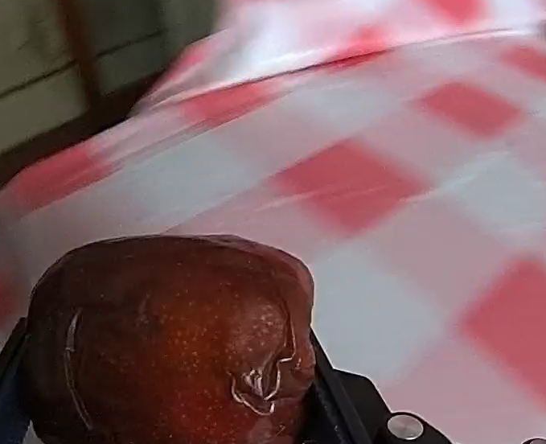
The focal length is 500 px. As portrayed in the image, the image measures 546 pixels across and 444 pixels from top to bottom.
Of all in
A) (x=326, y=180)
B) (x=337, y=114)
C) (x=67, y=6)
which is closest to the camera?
(x=326, y=180)

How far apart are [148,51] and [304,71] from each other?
143.0 cm

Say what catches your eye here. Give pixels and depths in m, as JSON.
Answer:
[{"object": "dark red wrinkled apple", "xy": [173, 360], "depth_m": 0.085}, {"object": "red-and-white checked tablecloth", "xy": [523, 236], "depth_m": 0.208}]

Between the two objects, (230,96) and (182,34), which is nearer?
(230,96)

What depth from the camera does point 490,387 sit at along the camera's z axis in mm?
157

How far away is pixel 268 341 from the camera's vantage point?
0.091m

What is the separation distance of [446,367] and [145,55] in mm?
1637

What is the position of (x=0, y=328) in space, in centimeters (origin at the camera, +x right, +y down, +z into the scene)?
(-14.5, 6.0, 23.7)

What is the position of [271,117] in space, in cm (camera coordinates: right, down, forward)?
(0.0, -6.0, 28.4)

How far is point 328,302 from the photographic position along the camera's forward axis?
0.618ft

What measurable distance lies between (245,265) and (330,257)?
0.364 feet

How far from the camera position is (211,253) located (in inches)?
3.87

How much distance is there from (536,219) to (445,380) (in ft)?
0.331

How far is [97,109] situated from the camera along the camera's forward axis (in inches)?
62.18

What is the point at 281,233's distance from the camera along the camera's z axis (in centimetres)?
21.6

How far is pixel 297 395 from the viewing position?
93 millimetres

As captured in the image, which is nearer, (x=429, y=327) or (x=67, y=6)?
(x=429, y=327)

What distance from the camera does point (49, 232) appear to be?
221mm
